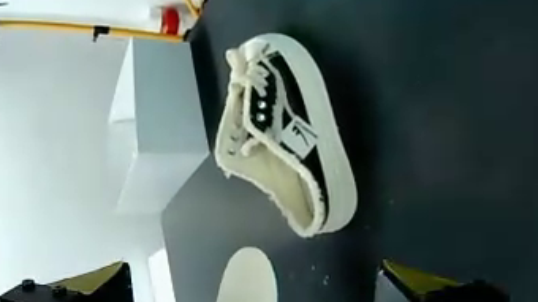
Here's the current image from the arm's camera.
[request] What would you say the width of the shoe at column 277, row 139 is?
[reply] It measures about 13.9 cm.
[request] please estimate depth for the shoe at column 277, row 139
[reply] It's 32.1 cm away.
